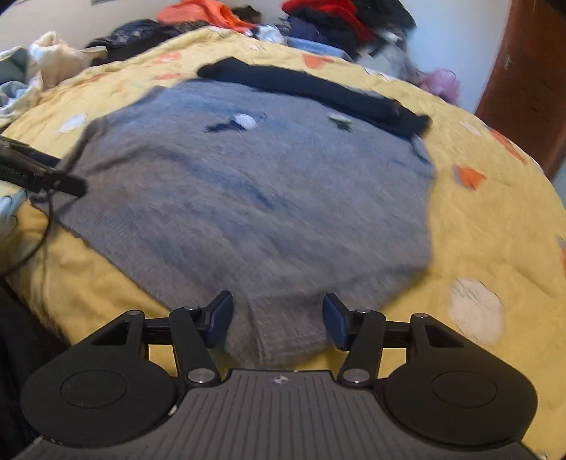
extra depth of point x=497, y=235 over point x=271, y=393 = 17.5 centimeters
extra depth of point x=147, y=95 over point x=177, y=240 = 17.4 centimeters
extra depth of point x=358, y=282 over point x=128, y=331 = 9.8 centimeters
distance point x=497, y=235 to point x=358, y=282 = 20.8 centimeters
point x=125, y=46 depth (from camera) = 58.8 centimeters
